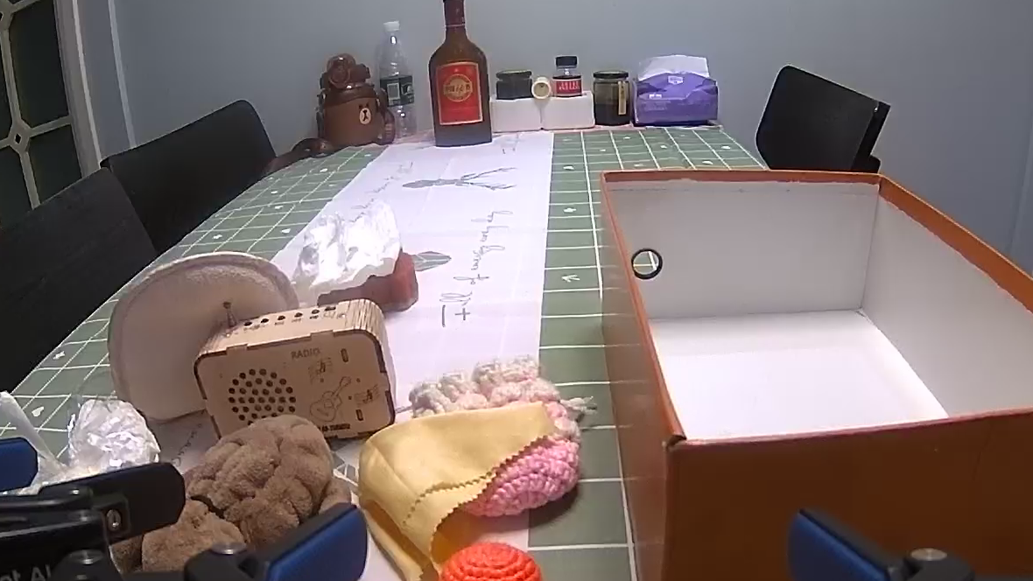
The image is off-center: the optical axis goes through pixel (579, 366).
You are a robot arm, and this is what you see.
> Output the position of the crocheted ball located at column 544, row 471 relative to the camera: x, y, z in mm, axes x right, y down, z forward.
(-17, 55, 315)
